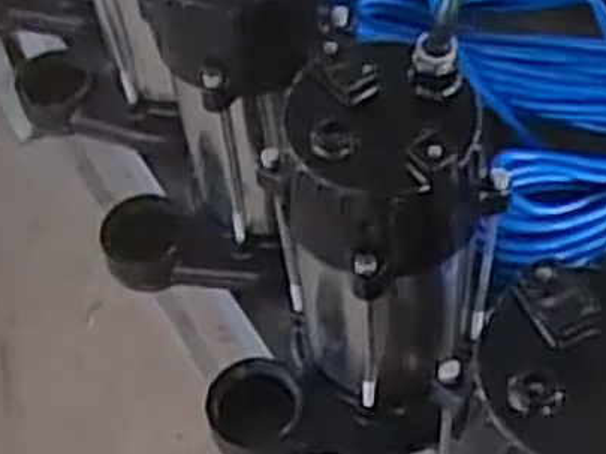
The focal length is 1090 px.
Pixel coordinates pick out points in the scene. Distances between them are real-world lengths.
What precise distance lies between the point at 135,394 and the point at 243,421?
98.0 cm

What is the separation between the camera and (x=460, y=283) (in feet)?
1.776

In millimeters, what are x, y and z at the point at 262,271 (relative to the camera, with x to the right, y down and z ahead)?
(-25, 28, 670)

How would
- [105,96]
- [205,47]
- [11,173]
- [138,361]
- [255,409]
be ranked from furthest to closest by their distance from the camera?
[11,173] > [138,361] > [105,96] > [255,409] > [205,47]

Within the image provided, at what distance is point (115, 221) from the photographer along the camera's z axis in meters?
0.672

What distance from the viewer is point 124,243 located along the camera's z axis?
26.77 inches

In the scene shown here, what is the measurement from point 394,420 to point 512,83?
0.859 ft

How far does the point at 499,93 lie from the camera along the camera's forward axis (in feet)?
2.401

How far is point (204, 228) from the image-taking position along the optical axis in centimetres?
69.1

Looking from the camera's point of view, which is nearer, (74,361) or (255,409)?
(255,409)

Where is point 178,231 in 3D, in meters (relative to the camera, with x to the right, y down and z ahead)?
(-0.079, 0.003, 0.690)

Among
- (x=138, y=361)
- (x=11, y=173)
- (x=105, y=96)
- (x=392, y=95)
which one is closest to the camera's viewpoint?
(x=392, y=95)

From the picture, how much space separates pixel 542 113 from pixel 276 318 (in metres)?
0.230

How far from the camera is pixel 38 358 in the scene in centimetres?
160.9

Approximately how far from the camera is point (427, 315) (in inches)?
21.55

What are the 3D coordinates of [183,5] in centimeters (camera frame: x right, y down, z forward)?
(-5.7, -10.6, 51.8)

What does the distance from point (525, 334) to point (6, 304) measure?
1.395 metres

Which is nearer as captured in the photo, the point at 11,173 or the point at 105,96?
the point at 105,96

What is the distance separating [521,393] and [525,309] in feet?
0.104

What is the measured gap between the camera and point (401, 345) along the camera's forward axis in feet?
1.873

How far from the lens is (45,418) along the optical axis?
155.7 cm

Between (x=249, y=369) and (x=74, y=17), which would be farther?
(x=74, y=17)

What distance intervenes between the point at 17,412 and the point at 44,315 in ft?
0.493
